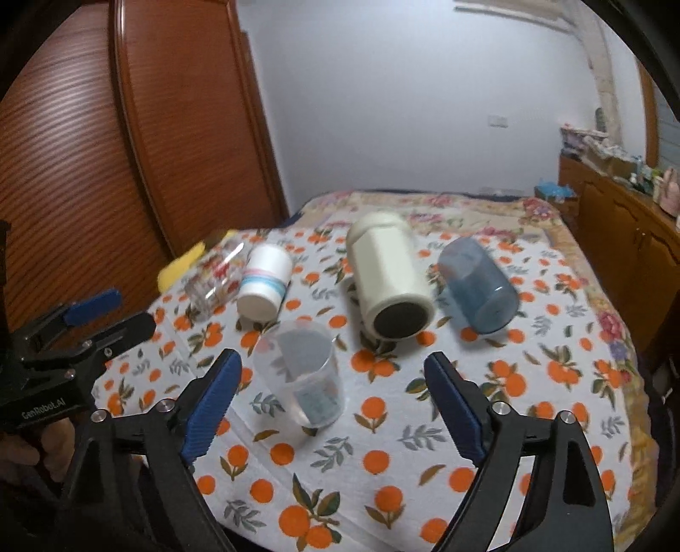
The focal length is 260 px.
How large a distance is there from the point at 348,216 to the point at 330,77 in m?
1.442

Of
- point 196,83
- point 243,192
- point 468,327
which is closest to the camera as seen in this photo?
point 468,327

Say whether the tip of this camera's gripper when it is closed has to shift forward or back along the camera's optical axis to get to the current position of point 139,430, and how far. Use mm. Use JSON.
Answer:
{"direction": "back", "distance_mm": 74}

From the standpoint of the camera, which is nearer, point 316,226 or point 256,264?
point 256,264

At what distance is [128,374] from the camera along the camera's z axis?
26.0 centimetres

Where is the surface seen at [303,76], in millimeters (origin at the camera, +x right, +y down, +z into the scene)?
(-253, -1732, 1698)

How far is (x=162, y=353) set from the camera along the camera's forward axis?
0.942 ft

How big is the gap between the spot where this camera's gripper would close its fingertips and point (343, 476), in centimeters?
11.4

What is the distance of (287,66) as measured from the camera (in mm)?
1660

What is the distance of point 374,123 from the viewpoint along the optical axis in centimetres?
181.7

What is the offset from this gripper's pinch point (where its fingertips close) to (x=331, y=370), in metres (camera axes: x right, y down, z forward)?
(-0.002, 0.023, 0.037)

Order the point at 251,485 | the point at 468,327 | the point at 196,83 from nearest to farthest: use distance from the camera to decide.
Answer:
1. the point at 251,485
2. the point at 468,327
3. the point at 196,83

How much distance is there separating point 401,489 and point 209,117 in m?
1.260

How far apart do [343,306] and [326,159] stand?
213.3cm

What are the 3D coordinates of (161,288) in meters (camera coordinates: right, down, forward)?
(-0.468, 0.018, 0.602)

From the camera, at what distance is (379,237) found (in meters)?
0.275

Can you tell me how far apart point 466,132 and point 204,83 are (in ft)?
5.963

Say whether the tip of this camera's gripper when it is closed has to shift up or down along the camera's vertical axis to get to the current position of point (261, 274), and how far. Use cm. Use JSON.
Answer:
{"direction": "up", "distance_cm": 4.6}

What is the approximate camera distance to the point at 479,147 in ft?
5.371

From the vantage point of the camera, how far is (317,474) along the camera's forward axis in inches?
6.32

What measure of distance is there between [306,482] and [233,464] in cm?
6.6

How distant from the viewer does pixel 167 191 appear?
2.476ft

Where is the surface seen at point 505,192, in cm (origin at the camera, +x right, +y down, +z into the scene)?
(144.2, -75.2, 175.5)

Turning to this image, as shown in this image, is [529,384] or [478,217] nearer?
[529,384]

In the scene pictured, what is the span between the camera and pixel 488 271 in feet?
0.749

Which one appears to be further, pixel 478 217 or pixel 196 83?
pixel 478 217

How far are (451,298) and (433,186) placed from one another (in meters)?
1.993
